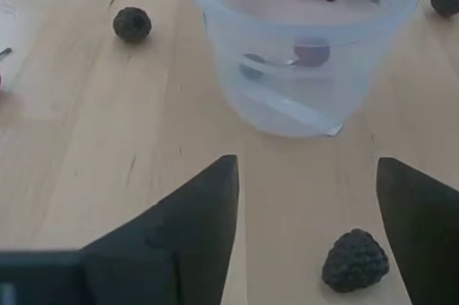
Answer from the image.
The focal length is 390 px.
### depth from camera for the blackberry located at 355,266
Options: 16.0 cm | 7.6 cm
16.0 cm

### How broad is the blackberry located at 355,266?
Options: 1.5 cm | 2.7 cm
2.7 cm

